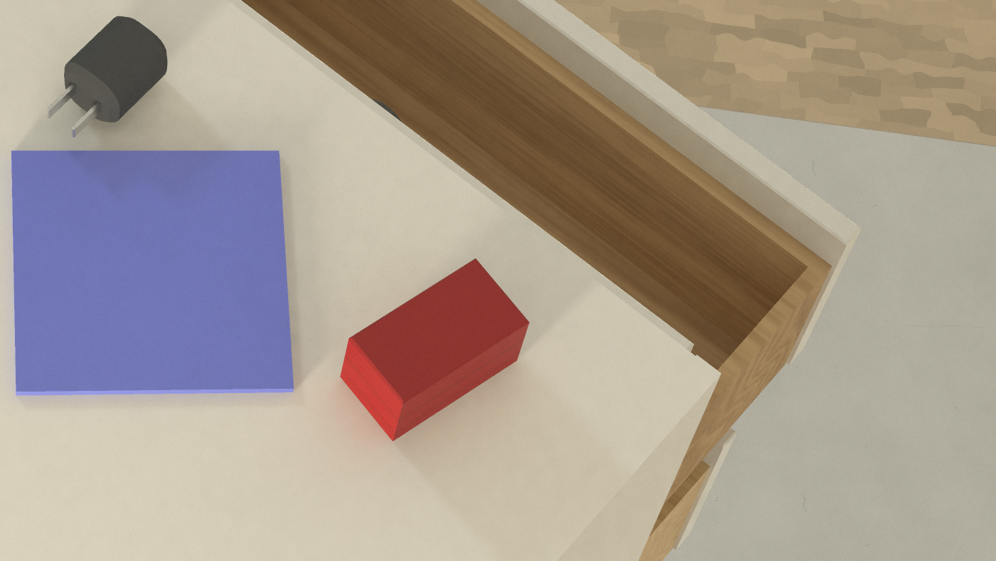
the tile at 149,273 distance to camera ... 1.31 metres.
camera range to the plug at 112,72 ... 1.32 metres.
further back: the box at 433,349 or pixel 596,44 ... Pixel 596,44.
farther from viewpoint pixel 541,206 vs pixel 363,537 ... Pixel 541,206.
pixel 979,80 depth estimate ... 2.98 metres.
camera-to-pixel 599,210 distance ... 1.65 metres.
